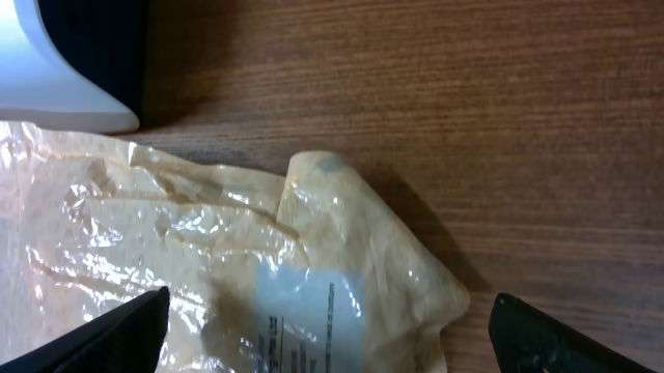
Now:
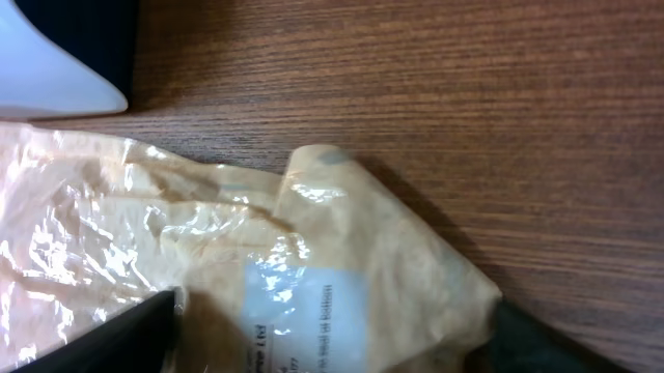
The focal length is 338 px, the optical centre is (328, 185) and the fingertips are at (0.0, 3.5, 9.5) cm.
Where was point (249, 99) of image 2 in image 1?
[246, 119]
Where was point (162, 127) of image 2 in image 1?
[169, 143]
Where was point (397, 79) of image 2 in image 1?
[370, 100]
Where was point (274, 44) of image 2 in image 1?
[266, 71]
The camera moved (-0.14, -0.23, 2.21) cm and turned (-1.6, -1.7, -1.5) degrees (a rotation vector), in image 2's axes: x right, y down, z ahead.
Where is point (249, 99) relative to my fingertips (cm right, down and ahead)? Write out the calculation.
Same point in image 1: (246, 119)
Lens distortion: small
Without the rotation = (246, 119) rotated by (1.6, 1.7, 1.5) degrees = (258, 108)
Parallax in x = 258 - 249 = 9 px, too small to triangulate
Depth by eye ≈ 12.9 cm
Right of the camera = (x - centre x) * depth / focal length = (249 - 328) * 12.9 / 338 = -3.0 cm
Down from the camera = (y - centre y) * depth / focal length = (99 - 185) * 12.9 / 338 = -3.3 cm
Offset = (right, down, depth) - fingertips = (-3.0, -3.3, 12.9) - (0.0, 3.5, 9.5) = (-3.0, -6.8, 3.4) cm
Between the fingers? no
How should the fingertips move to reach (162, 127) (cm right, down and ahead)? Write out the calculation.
Same point in image 1: (169, 143)
Lens distortion: small
Without the rotation = (169, 143) rotated by (1.6, 1.7, 1.5) degrees = (182, 130)
Parallax in x = 182 - 162 = 20 px
Pixels from centre = 182 - 328 = -146 px
Depth = (focal length * move right - pixels from centre * move ahead) / parallax = (338 * (-0.14) - (-146) * 2.21) / 20 = (-47.32 - (-322.66)) / 20 = 275.34 / 20 = 13.8 cm
Right of the camera = (x - centre x) * depth / focal length = (162 - 328) * 13.8 / 338 = -6.8 cm
Down from the camera = (y - centre y) * depth / focal length = (127 - 185) * 13.8 / 338 = -2.4 cm
Offset = (right, down, depth) - fingertips = (-6.8, -2.4, 13.8) - (0.0, 3.5, 9.5) = (-6.8, -5.9, 4.3) cm
Between the fingers? no
